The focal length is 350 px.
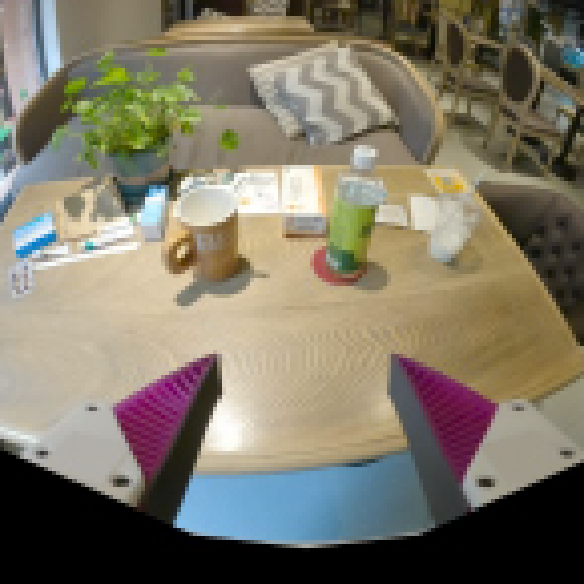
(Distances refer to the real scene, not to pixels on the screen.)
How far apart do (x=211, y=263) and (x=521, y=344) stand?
20.43 inches

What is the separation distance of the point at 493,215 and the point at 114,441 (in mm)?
832

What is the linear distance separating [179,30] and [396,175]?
2278 millimetres

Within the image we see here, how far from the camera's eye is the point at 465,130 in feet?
8.961

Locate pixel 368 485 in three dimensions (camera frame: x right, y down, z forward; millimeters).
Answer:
(227, 627, 974)

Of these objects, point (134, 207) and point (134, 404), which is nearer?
point (134, 404)

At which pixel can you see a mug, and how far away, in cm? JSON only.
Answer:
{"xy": [207, 231], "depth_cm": 46.3}

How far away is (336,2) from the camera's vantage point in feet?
12.529

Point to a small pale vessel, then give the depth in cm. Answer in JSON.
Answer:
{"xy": [445, 223], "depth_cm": 56.4}

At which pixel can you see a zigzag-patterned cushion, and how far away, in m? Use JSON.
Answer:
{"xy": [332, 90], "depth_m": 1.232}

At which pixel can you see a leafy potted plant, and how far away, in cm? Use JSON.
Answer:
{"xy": [130, 118], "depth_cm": 51.9}

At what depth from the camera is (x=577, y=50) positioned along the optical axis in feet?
10.928

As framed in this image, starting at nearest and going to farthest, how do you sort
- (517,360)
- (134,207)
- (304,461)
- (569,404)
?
(304,461) → (517,360) → (134,207) → (569,404)

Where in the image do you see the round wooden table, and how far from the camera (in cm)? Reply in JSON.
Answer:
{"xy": [138, 344], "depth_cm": 47.5}

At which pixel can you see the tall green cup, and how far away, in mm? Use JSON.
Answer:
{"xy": [352, 215], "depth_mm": 489}

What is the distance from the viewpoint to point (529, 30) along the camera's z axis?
3678 millimetres

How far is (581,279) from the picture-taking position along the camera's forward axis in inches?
29.39

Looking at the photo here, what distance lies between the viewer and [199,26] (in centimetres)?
203.8

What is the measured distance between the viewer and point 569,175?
2322 mm

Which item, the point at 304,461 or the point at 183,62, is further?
the point at 183,62

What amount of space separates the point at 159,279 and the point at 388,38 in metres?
6.183

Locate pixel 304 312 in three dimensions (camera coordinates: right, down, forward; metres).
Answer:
(0.018, 0.031, 0.530)

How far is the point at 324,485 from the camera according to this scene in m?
0.976
